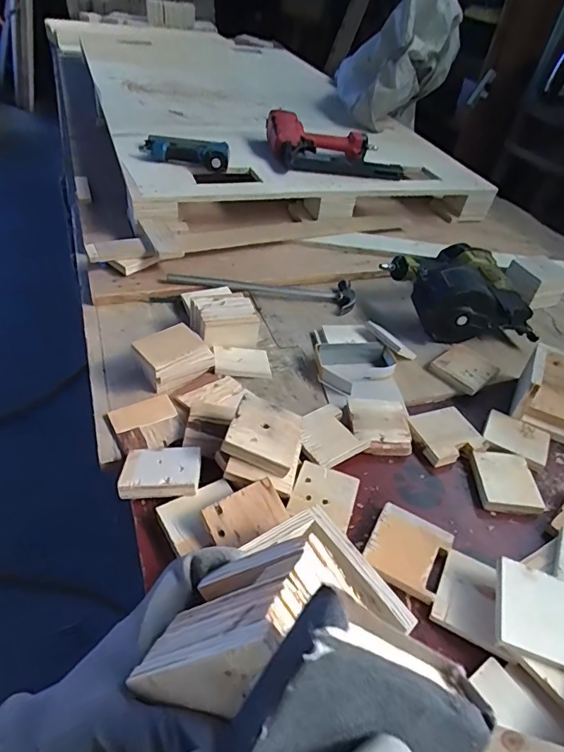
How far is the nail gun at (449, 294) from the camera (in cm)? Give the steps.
Edges: (380, 265), (538, 339)
True span parallel to the image plane ≈ 33.9 cm
Apparent span = √((538 - 380)² + (339 - 265)²) = 174 px
Focal length ≈ 480 px
Distance from the camera = focal length · true span / apparent span = 480 · 33.9 / 174 = 93.5 cm
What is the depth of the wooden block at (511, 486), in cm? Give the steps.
Edges: (468, 450), (543, 511)
True span parallel to the image plane ≈ 13.4 cm
Apparent span = √((543 - 468)² + (511 - 450)²) = 97 px
Distance from the camera = focal length · true span / apparent span = 480 · 13.4 / 97 = 66.3 cm
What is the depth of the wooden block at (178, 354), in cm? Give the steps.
Edges: (145, 375), (204, 341)
True span parallel to the image plane ≈ 10.4 cm
Apparent span = √((204 - 145)² + (375 - 341)²) = 68 px
Distance from the camera = focal length · true span / apparent span = 480 · 10.4 / 68 = 73.4 cm
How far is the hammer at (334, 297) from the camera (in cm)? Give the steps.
Edges: (165, 281), (353, 288)
True span parallel to the image plane ≈ 37.3 cm
Apparent span = √((353 - 165)² + (288 - 281)²) = 188 px
Distance from the camera = focal length · true span / apparent span = 480 · 37.3 / 188 = 95.2 cm
